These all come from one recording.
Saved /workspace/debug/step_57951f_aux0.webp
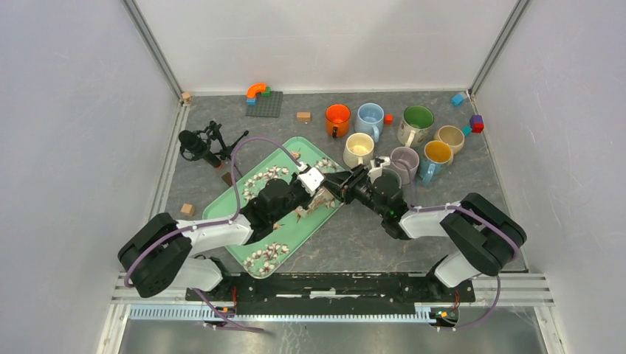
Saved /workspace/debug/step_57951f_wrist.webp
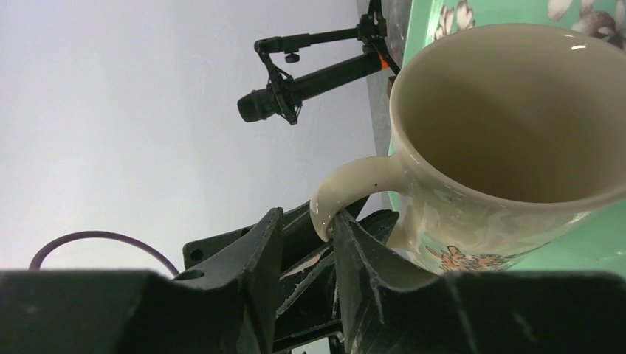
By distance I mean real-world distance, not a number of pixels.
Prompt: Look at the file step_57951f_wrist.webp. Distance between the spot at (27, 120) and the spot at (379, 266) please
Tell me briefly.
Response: That's roughly 915 mm.

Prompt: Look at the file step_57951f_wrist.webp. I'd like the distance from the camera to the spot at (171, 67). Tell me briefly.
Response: 701 mm or so.

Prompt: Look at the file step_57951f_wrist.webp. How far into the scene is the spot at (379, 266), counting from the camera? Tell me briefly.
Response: It's 79 mm away.

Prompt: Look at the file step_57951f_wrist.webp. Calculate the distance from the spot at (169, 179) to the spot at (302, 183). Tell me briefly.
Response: The distance is about 305 mm.

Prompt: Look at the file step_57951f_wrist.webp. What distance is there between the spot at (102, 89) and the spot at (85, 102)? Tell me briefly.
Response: Around 49 mm, point to point.

